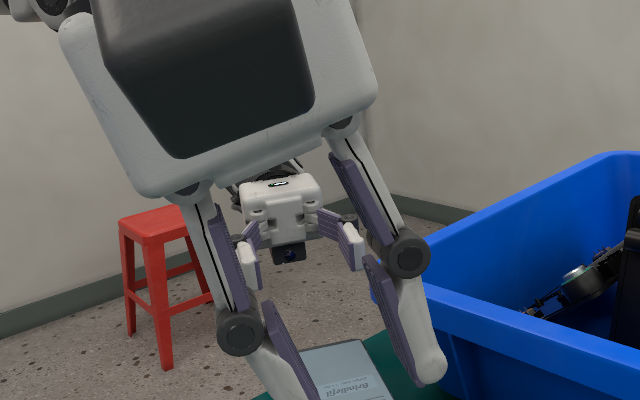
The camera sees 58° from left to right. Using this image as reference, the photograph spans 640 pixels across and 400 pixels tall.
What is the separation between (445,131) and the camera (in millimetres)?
2757

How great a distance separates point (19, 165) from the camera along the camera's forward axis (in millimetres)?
2189

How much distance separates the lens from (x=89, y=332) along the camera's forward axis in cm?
221.5

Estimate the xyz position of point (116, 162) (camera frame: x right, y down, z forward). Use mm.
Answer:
(-840, -155, 2406)

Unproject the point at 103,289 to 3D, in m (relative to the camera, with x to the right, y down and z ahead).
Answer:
(-0.909, 0.376, 2.448)

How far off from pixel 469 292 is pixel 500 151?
2203 millimetres

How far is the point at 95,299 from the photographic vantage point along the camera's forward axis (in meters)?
2.434

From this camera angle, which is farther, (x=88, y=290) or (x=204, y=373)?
(x=88, y=290)

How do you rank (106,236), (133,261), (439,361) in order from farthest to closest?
(106,236)
(133,261)
(439,361)

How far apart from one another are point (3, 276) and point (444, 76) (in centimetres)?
202.4

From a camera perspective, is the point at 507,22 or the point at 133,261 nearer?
the point at 133,261

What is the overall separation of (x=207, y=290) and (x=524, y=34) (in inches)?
63.51

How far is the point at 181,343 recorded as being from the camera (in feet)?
6.741

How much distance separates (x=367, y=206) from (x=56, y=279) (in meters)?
2.430

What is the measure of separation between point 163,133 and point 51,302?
251.8 cm

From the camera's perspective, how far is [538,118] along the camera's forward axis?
234.8 centimetres

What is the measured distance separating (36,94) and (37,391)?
42.10 inches

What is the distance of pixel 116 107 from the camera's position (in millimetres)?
144

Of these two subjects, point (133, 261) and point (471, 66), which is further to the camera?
point (471, 66)

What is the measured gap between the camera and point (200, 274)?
2.283 meters

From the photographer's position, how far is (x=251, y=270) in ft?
1.406

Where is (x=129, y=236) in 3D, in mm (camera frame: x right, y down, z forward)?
(-632, 121, 1935)

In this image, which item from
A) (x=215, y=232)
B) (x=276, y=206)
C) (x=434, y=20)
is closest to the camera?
(x=215, y=232)
